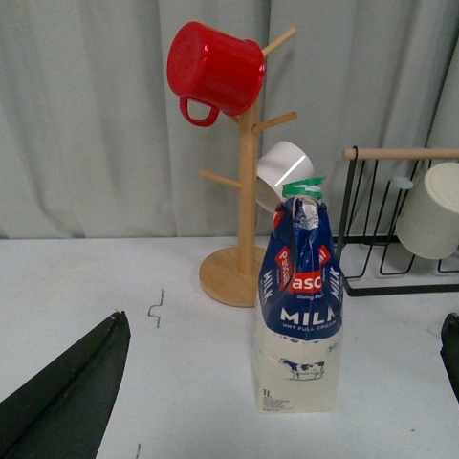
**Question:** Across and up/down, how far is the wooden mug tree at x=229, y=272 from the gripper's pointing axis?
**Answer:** Left by 2.7 centimeters, down by 23.2 centimeters.

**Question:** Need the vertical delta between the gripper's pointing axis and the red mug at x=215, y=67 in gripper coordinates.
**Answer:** Up by 3.1 centimeters.

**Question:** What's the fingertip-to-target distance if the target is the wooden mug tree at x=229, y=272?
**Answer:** Around 41.7 centimeters.

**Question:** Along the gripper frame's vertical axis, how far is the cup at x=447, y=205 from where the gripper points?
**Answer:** Down by 10.4 centimeters.

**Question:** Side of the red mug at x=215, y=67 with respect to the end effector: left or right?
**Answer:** Left.

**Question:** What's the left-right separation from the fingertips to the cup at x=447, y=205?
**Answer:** Right by 20.7 centimeters.

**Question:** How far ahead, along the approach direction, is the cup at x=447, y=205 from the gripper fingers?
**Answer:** Around 28.8 centimeters.

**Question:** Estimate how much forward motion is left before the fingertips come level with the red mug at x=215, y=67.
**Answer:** Around 28.2 centimeters.

